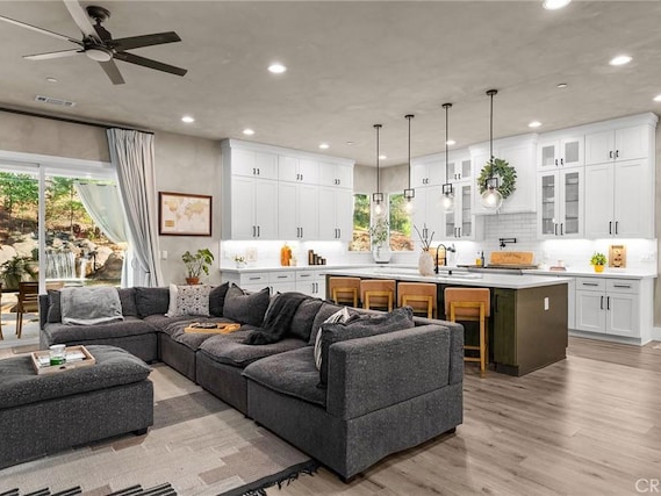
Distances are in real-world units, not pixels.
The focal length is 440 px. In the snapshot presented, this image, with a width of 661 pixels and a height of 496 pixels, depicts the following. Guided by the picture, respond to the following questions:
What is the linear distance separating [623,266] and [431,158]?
3750 mm

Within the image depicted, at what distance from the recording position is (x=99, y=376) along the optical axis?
9.63 feet

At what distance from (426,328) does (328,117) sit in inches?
153

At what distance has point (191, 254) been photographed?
7.03 metres

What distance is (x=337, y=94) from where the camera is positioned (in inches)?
201

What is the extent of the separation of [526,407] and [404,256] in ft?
20.1

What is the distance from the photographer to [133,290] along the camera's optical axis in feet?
17.8

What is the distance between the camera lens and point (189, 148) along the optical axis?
7.09m

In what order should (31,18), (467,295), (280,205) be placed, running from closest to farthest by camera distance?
(31,18)
(467,295)
(280,205)

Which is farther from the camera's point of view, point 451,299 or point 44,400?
point 451,299

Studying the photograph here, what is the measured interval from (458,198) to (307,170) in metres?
2.83

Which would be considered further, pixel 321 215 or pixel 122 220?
pixel 321 215

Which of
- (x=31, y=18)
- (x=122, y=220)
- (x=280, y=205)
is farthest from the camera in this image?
(x=280, y=205)

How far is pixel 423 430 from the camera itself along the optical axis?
2826 mm

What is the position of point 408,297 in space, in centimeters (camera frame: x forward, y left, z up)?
(499, -88, -56)

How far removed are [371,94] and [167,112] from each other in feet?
8.77

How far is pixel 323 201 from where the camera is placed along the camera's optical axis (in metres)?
8.56

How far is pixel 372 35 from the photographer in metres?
3.64

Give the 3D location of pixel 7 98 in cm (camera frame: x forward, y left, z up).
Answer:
(526, 381, 177)

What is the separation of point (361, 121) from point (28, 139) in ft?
14.3

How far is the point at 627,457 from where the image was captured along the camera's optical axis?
2721mm

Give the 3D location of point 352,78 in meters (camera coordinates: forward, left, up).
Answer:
(4.59, -0.23, 1.75)

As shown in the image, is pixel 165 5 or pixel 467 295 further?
pixel 467 295
